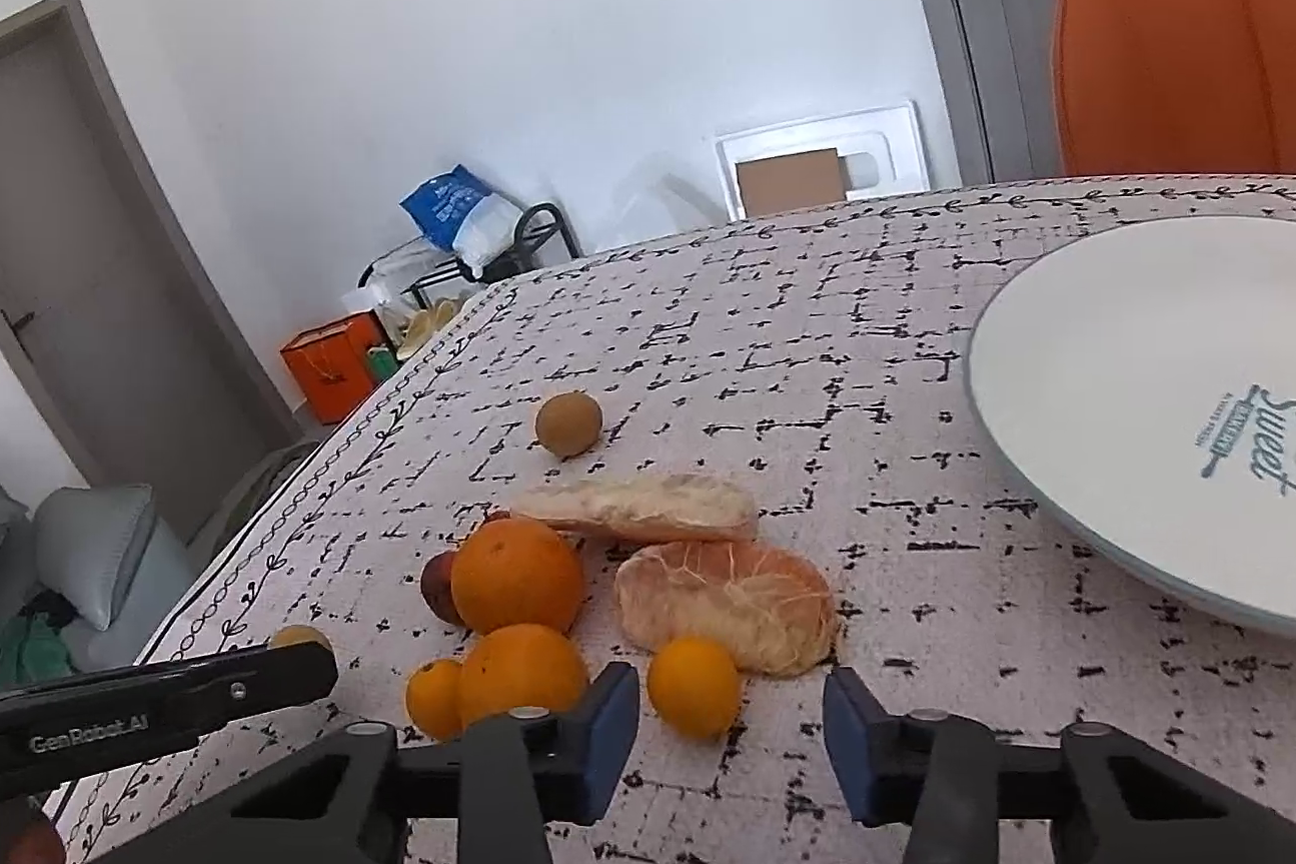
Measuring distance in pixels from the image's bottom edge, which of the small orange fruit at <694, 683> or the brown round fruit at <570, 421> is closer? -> The small orange fruit.
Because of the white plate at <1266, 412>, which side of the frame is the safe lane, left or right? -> Left.
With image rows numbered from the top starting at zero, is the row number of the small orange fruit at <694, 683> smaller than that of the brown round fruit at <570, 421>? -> No.
